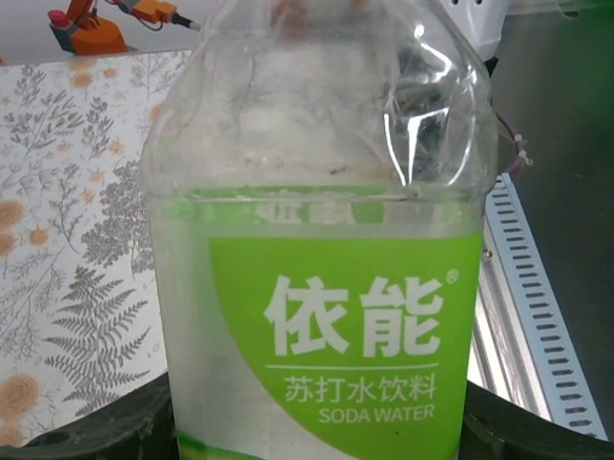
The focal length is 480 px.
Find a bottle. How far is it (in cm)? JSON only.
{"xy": [319, 164], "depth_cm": 6.4}
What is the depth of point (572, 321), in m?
0.439
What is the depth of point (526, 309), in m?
0.447
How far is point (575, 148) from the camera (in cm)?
53.8
